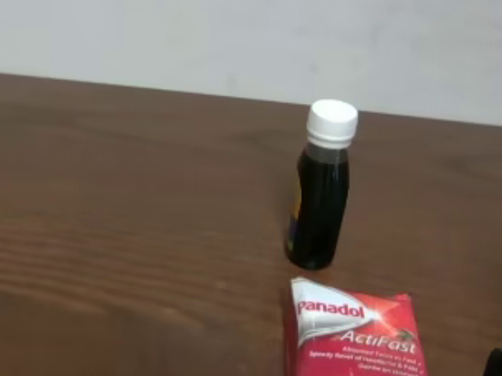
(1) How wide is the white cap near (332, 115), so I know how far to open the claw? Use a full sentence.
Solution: From the image, the width of the white cap near (332, 115) is estimated at 2.8 centimeters.
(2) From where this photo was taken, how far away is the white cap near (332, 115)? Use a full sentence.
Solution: The camera's distance to the white cap near (332, 115) comes out to 31.9 centimeters.
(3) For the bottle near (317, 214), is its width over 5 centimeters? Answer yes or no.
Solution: No.
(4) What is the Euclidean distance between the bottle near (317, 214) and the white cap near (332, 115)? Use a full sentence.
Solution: distance from the bottle near (317, 214) to the white cap near (332, 115) is roughly 6.6 centimeters
